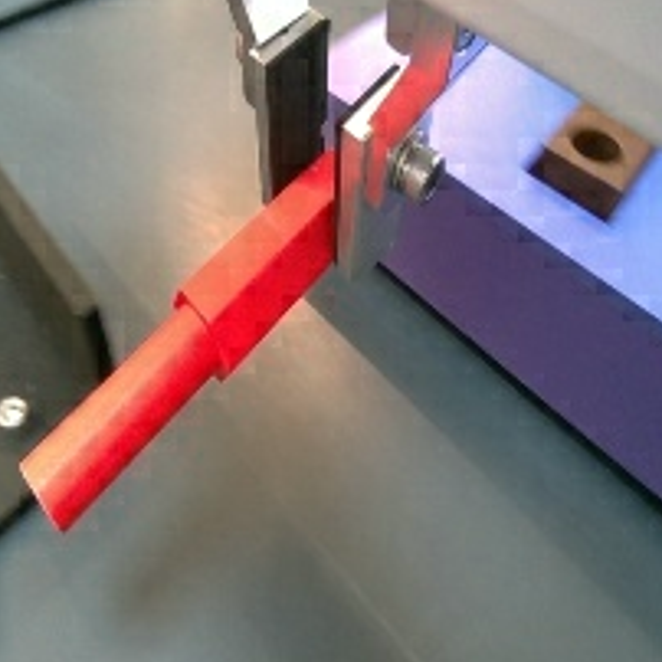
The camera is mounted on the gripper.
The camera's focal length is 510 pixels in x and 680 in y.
So how far away from us is the surface at [506, 522] in this picture? Answer: 181 mm
I'd like to know the distance between the surface at [129, 191] and the surface at [489, 224]. Answer: 175 mm
Give me the range from the camera to the surface at [489, 224]. Answer: 189 mm
Tell me how far into the scene the surface at [578, 640] sits, measured from the camera. Answer: 163 mm
What's the distance from my viewpoint to the surface at [4, 414]? Answer: 169 mm
For the surface at [136, 93] and the surface at [129, 191], how much farther from the camera is the first? Answer: 48 mm
Find the depth of the surface at [617, 231]. Answer: 182 mm
